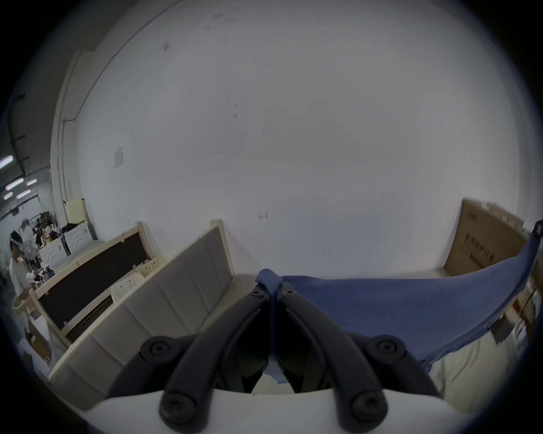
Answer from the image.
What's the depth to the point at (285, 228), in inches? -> 32.7 in.
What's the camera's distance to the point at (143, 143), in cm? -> 87.2 cm.
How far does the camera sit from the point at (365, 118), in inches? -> 21.8 in.
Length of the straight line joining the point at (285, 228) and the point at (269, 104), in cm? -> 62.4 cm.
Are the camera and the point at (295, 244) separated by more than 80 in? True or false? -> False.
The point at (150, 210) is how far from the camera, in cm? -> 104.5 cm.
